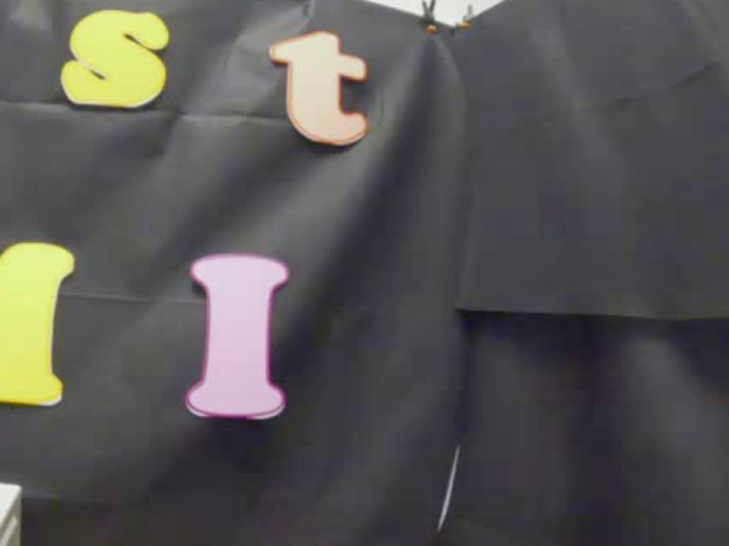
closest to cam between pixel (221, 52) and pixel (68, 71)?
pixel (68, 71)
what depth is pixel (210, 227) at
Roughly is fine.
approximately 92 centimetres
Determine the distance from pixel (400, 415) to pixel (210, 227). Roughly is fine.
approximately 51 centimetres
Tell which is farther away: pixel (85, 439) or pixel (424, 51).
pixel (424, 51)
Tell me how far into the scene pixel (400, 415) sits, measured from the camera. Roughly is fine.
approximately 100 centimetres
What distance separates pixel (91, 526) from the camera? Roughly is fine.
approximately 76 centimetres
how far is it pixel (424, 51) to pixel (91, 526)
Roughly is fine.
approximately 125 centimetres
